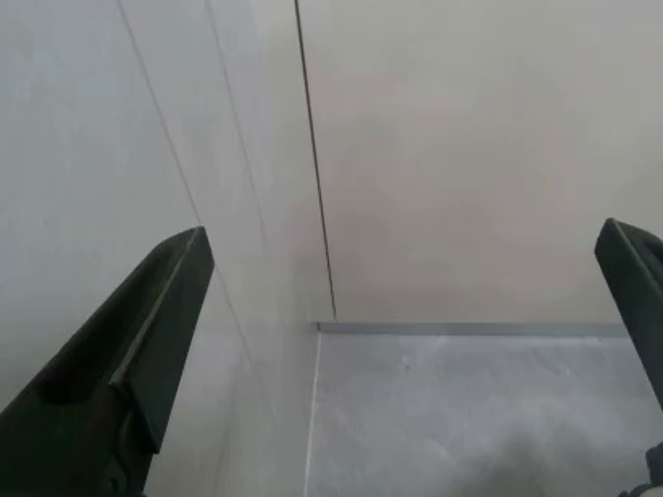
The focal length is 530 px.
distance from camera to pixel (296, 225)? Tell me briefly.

The depth of pixel (296, 225) is 57.6 centimetres.

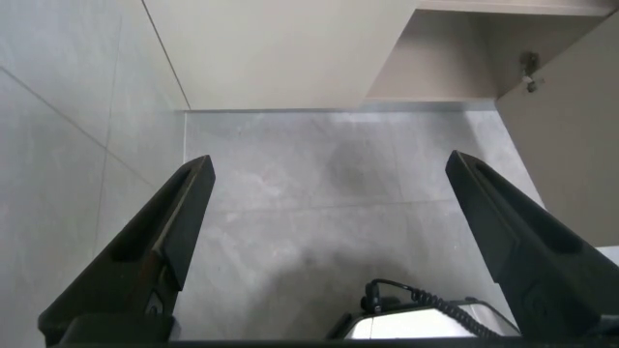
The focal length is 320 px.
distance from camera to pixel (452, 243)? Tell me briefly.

The depth of pixel (452, 243) is 81.5 centimetres.

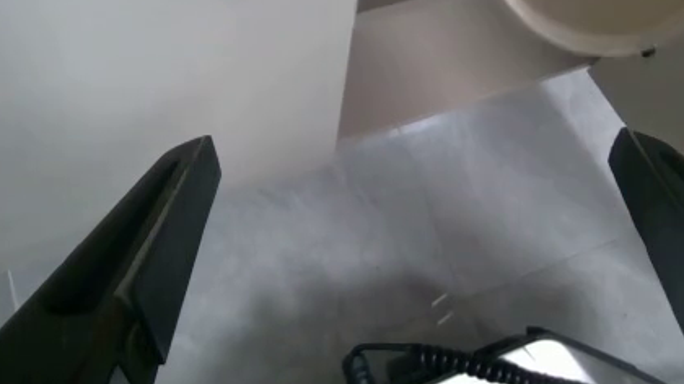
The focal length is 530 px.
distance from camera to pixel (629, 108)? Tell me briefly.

The depth of pixel (629, 108) is 65.2 centimetres.

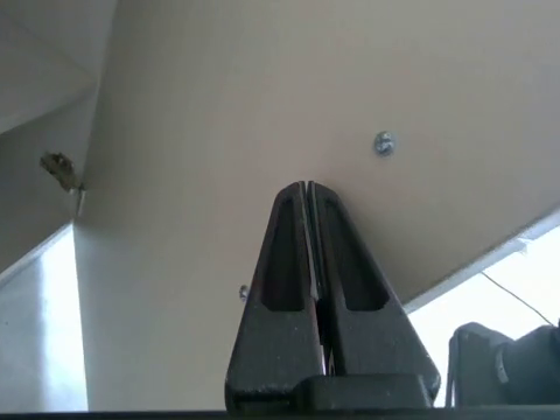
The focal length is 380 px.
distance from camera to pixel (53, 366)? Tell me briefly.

The depth of pixel (53, 366) is 60.0 centimetres.

